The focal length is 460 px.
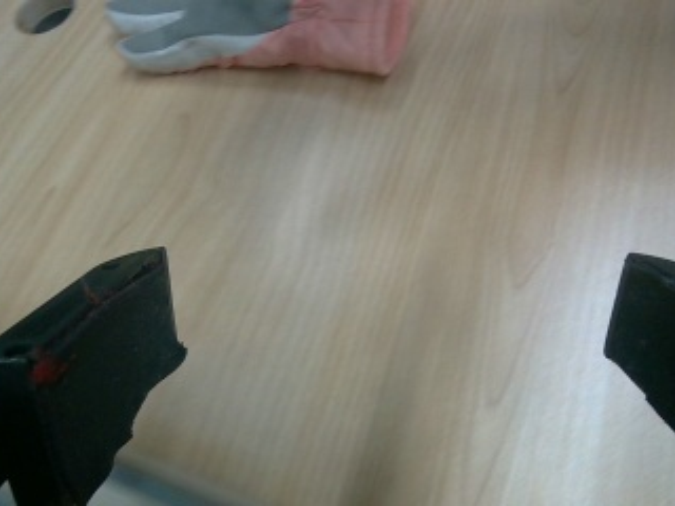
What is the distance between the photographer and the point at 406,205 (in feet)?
0.824

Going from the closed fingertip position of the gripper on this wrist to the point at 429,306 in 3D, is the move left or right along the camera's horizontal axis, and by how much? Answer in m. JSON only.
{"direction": "right", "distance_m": 0.033}

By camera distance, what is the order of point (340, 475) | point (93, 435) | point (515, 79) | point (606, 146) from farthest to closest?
1. point (515, 79)
2. point (606, 146)
3. point (340, 475)
4. point (93, 435)

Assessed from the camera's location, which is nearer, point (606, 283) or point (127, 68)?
point (606, 283)

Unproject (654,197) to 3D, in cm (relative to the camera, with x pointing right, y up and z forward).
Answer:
(16.5, 2.9, 23.2)

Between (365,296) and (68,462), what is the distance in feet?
0.589

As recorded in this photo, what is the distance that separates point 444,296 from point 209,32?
0.214 meters

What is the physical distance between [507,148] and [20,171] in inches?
12.12

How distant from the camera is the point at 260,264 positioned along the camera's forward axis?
0.250 metres

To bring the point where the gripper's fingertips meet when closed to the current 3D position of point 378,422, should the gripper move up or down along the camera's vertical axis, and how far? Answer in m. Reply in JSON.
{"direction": "down", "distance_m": 0.070}

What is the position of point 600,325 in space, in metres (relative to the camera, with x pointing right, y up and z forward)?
(0.123, -0.034, 0.211)

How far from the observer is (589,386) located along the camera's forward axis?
20.1 cm

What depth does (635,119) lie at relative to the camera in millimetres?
252

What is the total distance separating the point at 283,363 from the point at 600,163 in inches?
7.83

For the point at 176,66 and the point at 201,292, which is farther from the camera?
the point at 176,66

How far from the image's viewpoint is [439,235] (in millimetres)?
241

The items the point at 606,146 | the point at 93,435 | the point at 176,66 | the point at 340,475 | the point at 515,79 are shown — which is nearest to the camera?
the point at 93,435

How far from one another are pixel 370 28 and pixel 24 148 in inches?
9.52

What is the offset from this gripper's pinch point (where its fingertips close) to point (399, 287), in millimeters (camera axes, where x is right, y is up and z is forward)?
(20, -10, 120)

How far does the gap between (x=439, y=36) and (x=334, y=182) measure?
12.6 cm

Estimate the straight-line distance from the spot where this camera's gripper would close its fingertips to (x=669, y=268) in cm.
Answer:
5.8

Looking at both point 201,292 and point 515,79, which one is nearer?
point 201,292

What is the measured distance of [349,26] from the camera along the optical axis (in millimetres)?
261

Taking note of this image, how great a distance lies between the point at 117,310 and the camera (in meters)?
0.071

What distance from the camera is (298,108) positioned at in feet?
0.950

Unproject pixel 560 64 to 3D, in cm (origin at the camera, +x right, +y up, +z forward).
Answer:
(13.6, 11.5, 27.4)

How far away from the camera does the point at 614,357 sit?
0.289 feet
